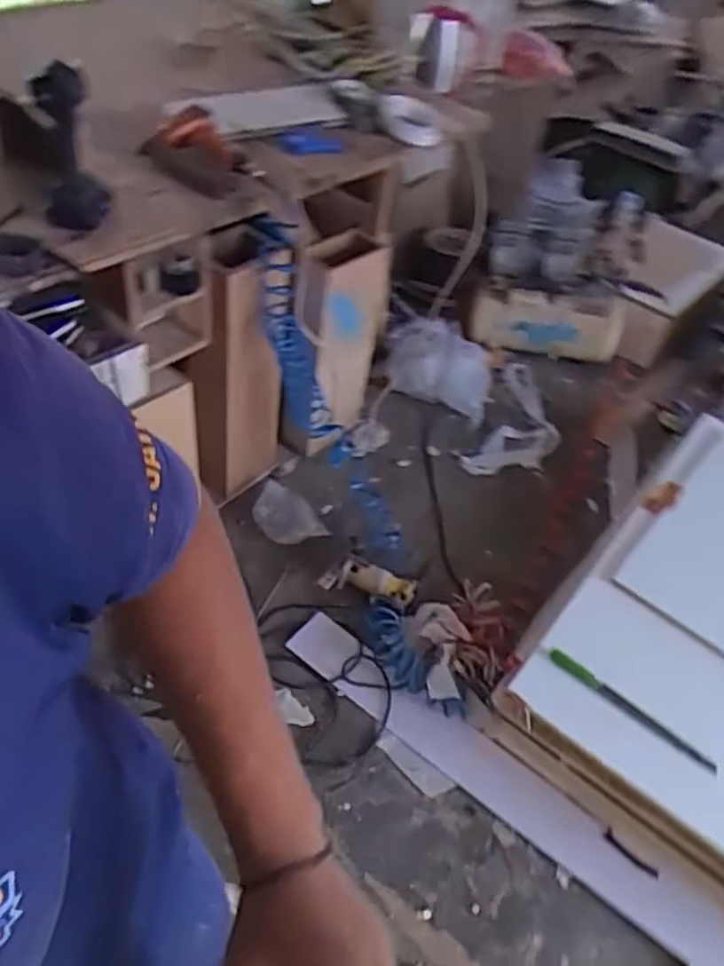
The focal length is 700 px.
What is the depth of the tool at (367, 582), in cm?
171.6
